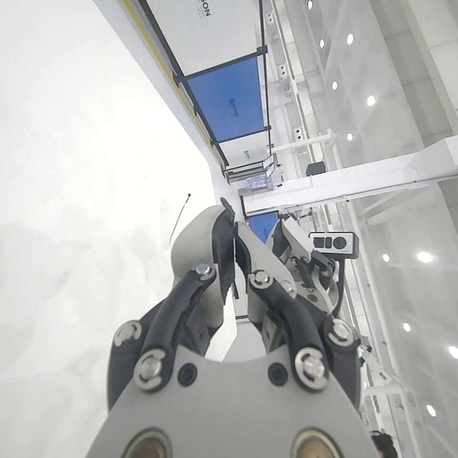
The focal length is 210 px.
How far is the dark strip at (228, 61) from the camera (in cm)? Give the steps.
True size ≈ 82.1 cm
Endpoints: (175, 80), (267, 48)
Size in pixels = √((267 − 175)² + (80 − 48)²) = 97 px
Depth = focal length × true size / size in pixels = 210 × 82.1 / 97 = 177.7 cm
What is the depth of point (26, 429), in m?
0.136
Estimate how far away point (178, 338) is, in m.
0.069
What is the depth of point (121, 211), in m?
0.262
